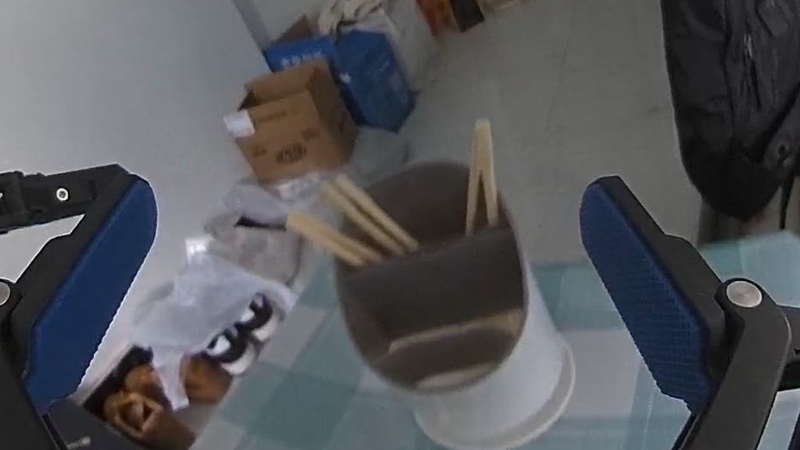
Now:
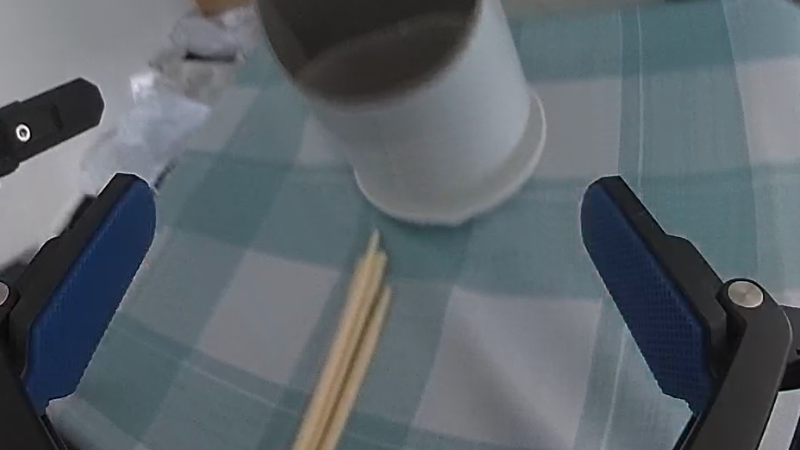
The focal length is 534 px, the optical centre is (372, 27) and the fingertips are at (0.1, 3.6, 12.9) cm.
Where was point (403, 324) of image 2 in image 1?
out of view
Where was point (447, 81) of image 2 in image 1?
[494, 375]
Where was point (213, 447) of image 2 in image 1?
out of view
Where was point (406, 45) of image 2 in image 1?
[464, 340]
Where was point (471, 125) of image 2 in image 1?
[512, 382]
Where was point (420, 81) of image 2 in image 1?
[476, 374]
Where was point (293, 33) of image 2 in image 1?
[369, 315]
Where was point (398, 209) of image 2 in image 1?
[448, 441]
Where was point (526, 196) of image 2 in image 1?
[554, 433]
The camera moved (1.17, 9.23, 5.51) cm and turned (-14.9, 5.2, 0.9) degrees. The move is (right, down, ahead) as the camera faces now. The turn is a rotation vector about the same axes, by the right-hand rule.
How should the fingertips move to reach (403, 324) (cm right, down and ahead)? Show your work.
Same point in image 1: out of view, so can't triangulate
Depth ≈ 23.0 cm
Right of the camera ≈ 1.5 cm
Down from the camera ≈ 14.4 cm
From the fingertips = (right, down, depth) - fingertips = (1.5, 14.4, 23.0) - (0.1, 3.6, 12.9) = (1.4, 10.8, 10.1) cm
Between the fingers? no
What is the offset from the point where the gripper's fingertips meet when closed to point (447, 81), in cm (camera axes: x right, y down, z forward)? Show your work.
Same point in image 1: (494, 375)
Lens distortion: too large to triangulate
Depth ≈ 21.5 cm
Right of the camera = (x - centre x) · depth / focal length = (447 - 372) · 21.5 / 534 = 3.0 cm
Down from the camera = (y - centre y) · depth / focal length = (81 - 27) · 21.5 / 534 = 2.2 cm
From the fingertips = (right, down, depth) - fingertips = (3.0, 2.2, 21.5) - (0.1, 3.6, 12.9) = (2.9, -1.4, 8.6) cm
Between the fingers? no
